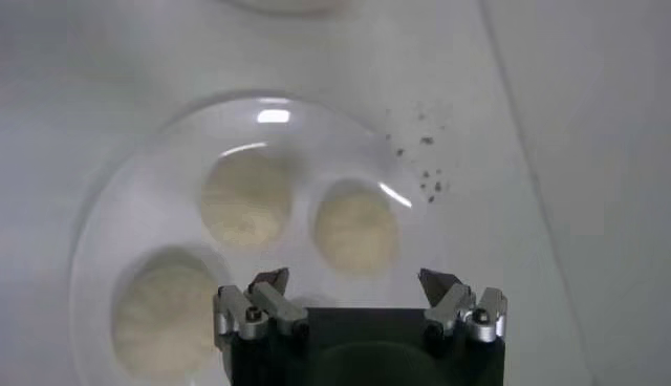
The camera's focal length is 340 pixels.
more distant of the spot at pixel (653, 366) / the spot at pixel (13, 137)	The spot at pixel (653, 366).
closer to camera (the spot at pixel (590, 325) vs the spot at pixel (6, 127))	The spot at pixel (6, 127).
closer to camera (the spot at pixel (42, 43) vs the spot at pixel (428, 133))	The spot at pixel (42, 43).
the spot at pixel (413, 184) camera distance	346 millimeters.
